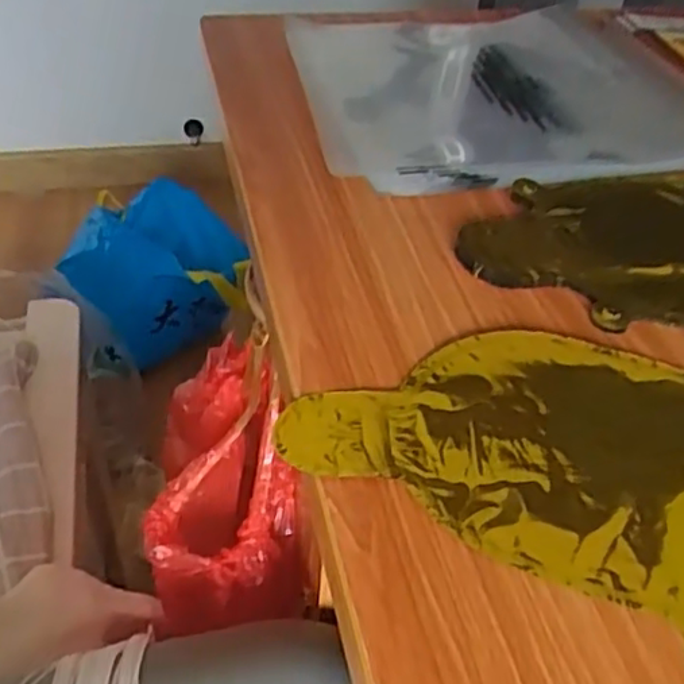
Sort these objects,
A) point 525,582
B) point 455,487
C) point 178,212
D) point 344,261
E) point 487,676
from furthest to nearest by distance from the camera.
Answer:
point 178,212, point 344,261, point 455,487, point 525,582, point 487,676

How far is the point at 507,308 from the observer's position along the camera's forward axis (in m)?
0.311

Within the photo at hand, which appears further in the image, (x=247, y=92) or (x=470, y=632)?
(x=247, y=92)

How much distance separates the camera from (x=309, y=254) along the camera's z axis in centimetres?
33.4

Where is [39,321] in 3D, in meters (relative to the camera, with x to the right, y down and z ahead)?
(-0.305, -0.020, 0.792)

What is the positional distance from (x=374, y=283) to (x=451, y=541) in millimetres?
122

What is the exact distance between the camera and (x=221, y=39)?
520 mm

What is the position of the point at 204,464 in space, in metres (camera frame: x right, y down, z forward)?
(-0.085, 0.076, 0.487)

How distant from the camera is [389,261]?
32.7cm

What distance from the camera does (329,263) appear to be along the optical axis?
0.329m

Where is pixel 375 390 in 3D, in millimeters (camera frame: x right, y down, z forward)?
(12, 17, 273)

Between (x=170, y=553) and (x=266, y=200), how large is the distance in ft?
0.744

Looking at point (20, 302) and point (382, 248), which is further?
point (20, 302)

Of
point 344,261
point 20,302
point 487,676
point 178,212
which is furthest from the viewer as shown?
point 178,212

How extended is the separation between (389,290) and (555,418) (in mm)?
82

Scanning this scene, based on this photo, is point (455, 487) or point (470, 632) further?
point (455, 487)

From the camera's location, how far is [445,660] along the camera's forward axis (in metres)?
0.203

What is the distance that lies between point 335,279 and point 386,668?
162mm

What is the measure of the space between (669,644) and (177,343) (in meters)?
1.190

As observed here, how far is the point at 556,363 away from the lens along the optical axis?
290 millimetres

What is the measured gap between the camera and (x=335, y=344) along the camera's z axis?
293 mm

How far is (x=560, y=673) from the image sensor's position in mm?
200

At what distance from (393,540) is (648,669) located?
75 mm
